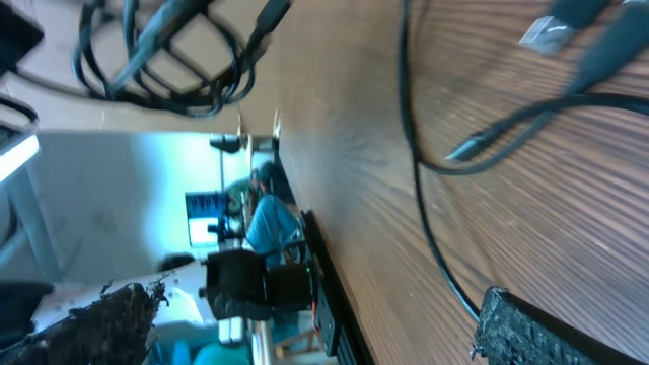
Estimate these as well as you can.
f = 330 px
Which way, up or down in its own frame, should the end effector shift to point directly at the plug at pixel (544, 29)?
up

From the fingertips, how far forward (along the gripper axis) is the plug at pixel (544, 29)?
9.5 cm

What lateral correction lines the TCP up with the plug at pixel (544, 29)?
10.2 cm right

